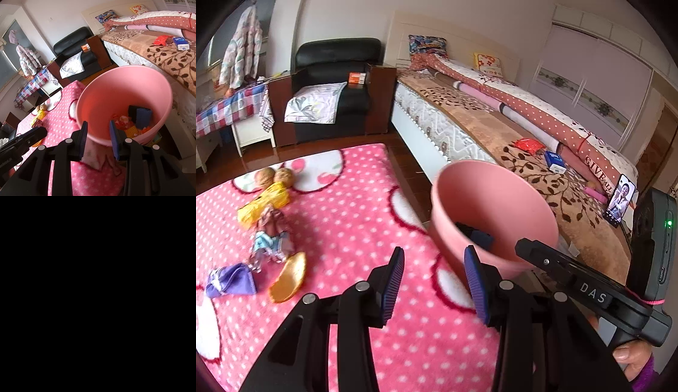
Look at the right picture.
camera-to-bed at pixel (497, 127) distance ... 591 mm
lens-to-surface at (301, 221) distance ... 202 mm
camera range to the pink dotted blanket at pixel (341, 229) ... 212 mm
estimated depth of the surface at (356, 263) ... 190 mm
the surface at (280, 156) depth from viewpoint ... 931 mm
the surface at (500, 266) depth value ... 194 mm
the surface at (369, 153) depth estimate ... 318 mm
